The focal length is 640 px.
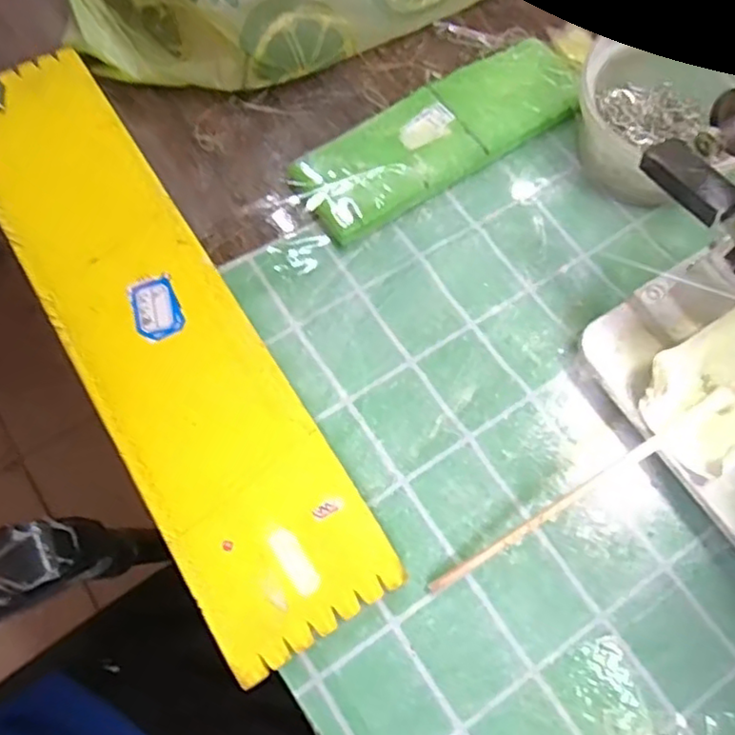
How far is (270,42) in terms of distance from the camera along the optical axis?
0.351 metres

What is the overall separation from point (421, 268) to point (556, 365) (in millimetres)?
86

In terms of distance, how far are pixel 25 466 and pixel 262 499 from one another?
0.839 metres

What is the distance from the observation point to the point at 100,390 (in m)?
0.295

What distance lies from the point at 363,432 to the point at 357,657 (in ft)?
0.321

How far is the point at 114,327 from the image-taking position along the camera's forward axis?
30.5cm

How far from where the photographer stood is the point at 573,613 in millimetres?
279

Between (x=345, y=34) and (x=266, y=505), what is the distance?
27.3cm

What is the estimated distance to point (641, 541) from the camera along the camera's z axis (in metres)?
0.291

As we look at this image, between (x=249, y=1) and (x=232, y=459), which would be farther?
(x=249, y=1)

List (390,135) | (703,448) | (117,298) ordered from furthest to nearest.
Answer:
(390,135), (117,298), (703,448)

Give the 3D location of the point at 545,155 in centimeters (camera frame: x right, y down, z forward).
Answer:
(10.2, -12.2, 36.8)

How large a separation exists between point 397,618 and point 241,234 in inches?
8.25

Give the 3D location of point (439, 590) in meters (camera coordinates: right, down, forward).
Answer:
(0.031, 0.097, 0.278)

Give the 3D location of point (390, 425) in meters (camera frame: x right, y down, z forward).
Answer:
(0.011, 0.028, 0.306)

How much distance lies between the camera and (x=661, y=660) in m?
0.273

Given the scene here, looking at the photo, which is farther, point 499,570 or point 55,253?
point 55,253

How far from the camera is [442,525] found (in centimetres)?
29.1

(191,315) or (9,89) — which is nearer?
(191,315)

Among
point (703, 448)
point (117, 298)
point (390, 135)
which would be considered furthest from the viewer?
point (390, 135)

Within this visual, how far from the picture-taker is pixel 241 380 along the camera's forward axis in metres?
0.300

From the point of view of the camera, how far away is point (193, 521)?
27.5cm

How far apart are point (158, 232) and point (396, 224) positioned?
12.5cm
